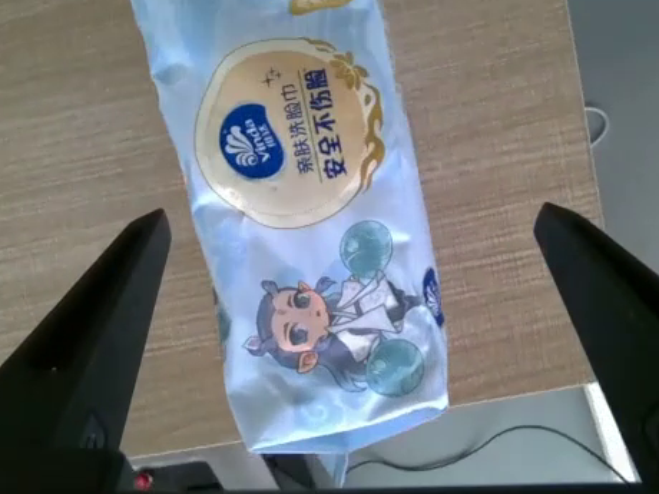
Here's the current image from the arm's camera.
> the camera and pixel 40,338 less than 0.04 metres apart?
nope
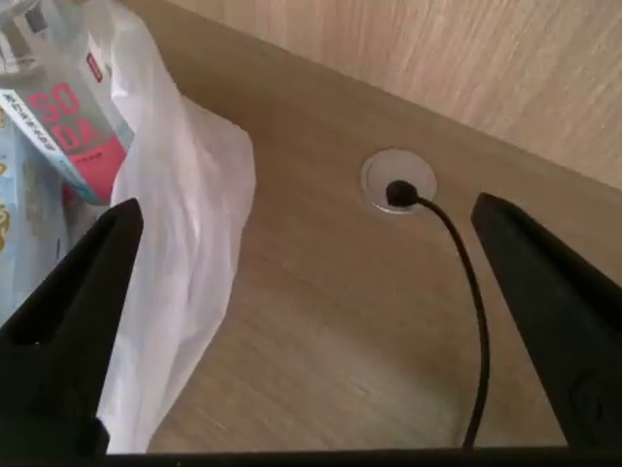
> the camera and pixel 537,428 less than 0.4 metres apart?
yep
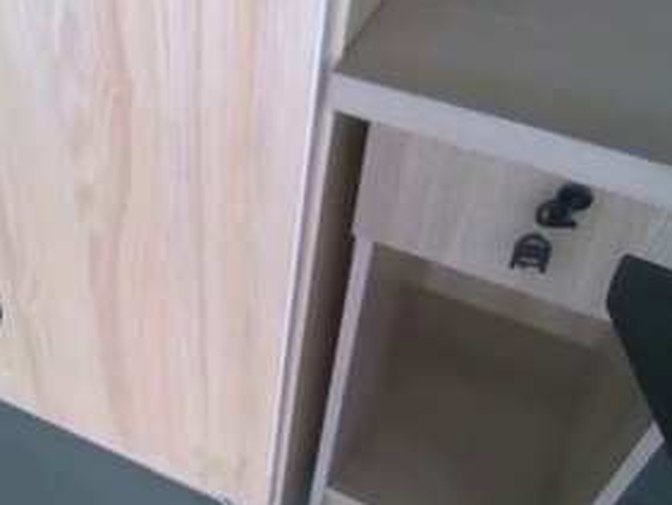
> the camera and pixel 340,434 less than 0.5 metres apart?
nope
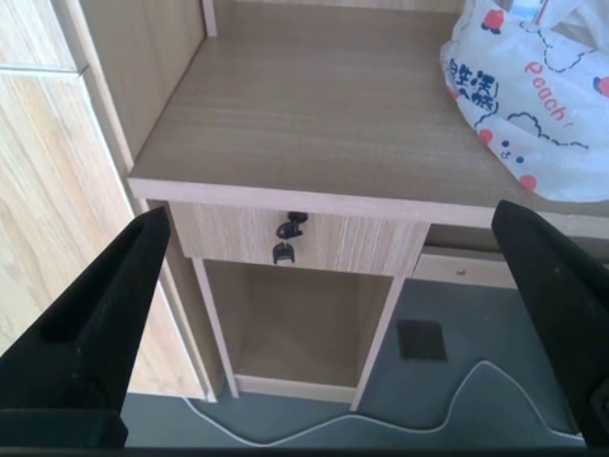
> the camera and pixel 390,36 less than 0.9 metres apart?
yep
